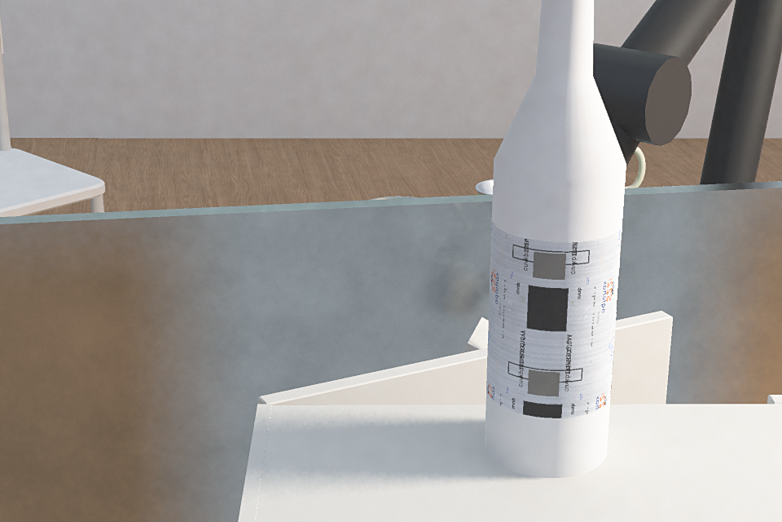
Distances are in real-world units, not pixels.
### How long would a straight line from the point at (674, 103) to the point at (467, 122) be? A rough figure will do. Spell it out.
Four hundred one centimetres.

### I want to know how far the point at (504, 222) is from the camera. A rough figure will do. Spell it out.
Seventy-nine centimetres.

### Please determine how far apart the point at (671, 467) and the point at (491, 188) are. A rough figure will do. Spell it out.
One hundred thirty-three centimetres.

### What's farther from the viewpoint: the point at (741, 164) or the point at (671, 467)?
The point at (741, 164).

